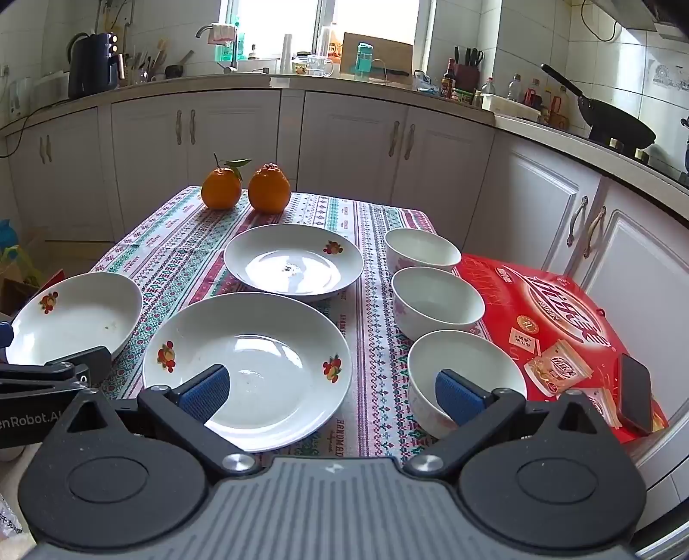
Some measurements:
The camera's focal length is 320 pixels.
closer to camera (the spot at x=444, y=234 vs the spot at x=382, y=243): The spot at x=382, y=243.
Euclidean the spot at x=382, y=243–the spot at x=388, y=124: 76 centimetres.
range the spot at x=444, y=234 to the spot at x=318, y=49: 109 centimetres.
the spot at x=244, y=277 camera range: 39 centimetres.
the spot at x=110, y=208 z distance from camera: 119 centimetres.
farther of the spot at x=318, y=49 and the spot at x=388, y=124: The spot at x=318, y=49.
true distance the spot at x=386, y=178 to the spot at x=244, y=277: 96 centimetres.
